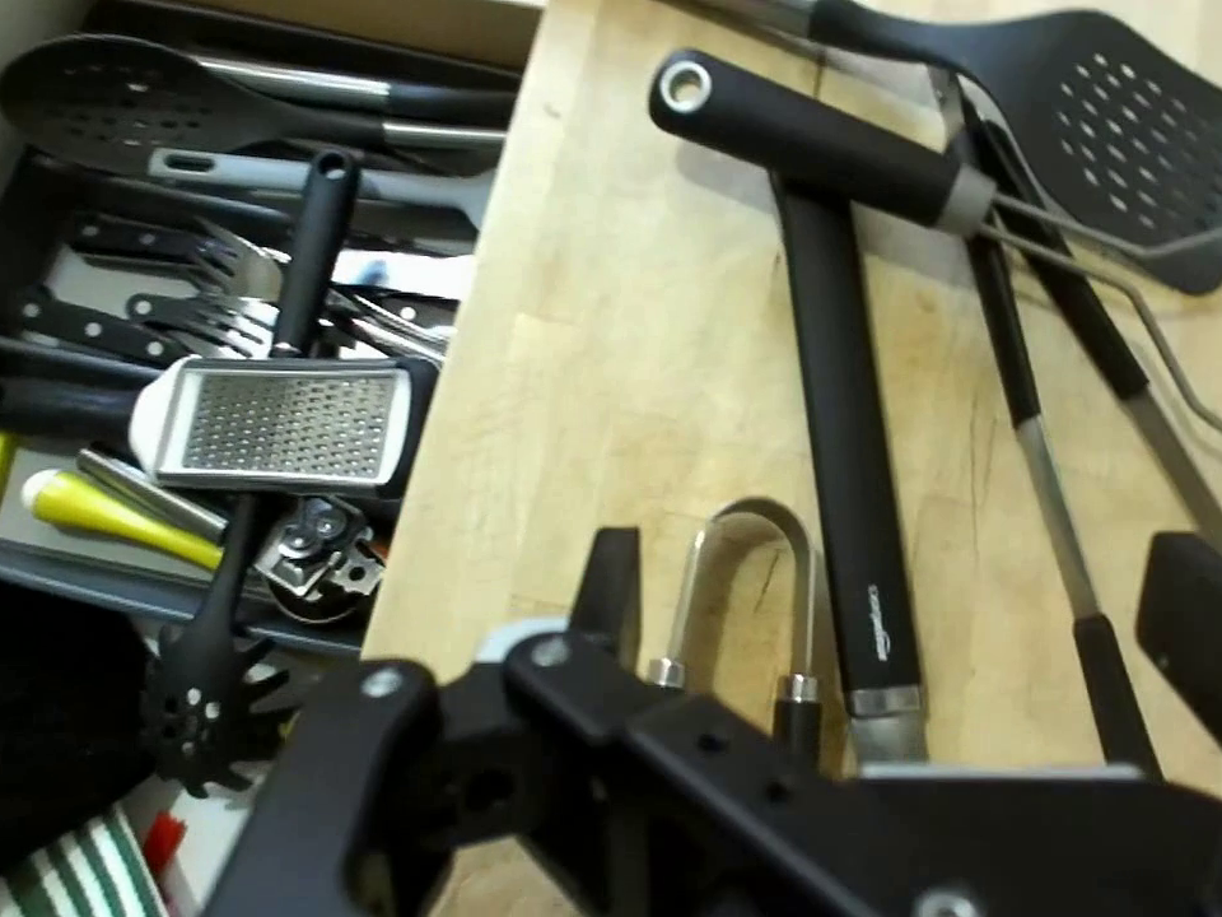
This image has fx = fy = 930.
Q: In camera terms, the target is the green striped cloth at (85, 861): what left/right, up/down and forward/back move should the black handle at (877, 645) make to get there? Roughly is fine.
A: 0.35 m left, 0.12 m down and 0.12 m forward
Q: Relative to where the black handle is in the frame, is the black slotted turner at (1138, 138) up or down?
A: Up
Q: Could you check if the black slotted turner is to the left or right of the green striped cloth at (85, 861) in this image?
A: Right
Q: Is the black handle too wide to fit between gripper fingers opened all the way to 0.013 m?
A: Yes
